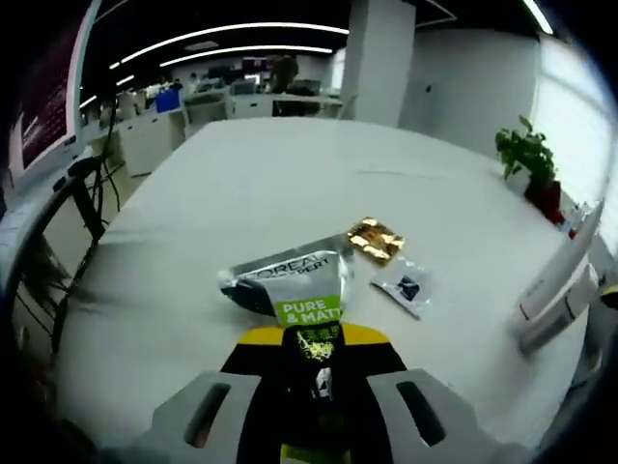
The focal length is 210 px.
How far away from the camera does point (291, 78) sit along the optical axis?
3173 mm

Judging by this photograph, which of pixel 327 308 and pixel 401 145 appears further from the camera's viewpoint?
pixel 401 145

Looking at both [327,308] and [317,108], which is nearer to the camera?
[327,308]

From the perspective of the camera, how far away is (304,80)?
2861 millimetres

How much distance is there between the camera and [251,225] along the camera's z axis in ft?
0.72

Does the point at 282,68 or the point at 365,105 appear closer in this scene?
the point at 365,105

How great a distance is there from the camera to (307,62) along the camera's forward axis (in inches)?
158.51

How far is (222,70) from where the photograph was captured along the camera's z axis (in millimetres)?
3398

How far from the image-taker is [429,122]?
2498mm

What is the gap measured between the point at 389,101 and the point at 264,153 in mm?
2773

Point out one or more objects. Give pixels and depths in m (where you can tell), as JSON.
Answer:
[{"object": "white tube", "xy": [561, 276]}, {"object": "gold sachet", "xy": [375, 239], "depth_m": 0.221}, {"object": "white round table", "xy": [290, 173], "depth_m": 0.330}, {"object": "small clear sachet", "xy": [405, 288]}]

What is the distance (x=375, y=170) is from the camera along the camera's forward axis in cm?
38.1

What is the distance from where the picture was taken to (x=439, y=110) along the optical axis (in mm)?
2221

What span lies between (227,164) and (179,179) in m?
0.10

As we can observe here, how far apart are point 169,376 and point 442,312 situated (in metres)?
0.23

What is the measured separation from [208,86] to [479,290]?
18.271ft

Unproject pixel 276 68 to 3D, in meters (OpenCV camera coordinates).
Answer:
(-0.715, -3.153, 3.012)

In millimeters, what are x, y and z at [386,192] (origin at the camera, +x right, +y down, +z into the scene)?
(118, -61, 311)
